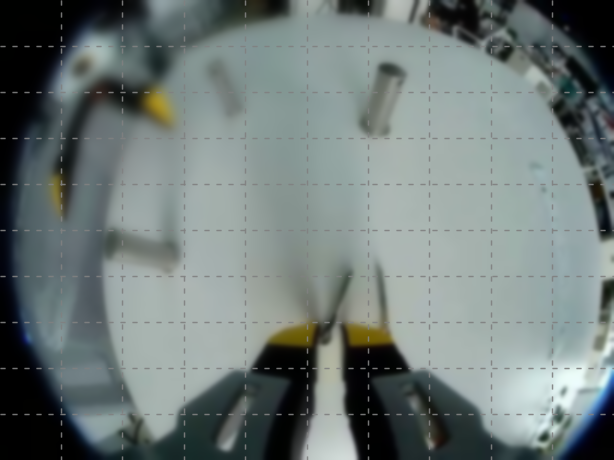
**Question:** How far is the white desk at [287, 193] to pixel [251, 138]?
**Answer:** ~6.5 centimetres

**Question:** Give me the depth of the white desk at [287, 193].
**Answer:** ~14.3 centimetres

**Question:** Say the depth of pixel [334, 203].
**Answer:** ~14.1 centimetres

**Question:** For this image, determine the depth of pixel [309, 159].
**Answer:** ~14.9 centimetres

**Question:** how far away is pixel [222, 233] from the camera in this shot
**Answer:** ~13.7 centimetres

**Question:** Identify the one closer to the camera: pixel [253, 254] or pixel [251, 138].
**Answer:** Pixel [253, 254]

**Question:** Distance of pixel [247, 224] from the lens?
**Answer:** ~13.9 centimetres

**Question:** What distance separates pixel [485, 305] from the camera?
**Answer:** ~12.2 centimetres

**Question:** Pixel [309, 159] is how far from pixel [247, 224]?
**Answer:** ~6.8 centimetres

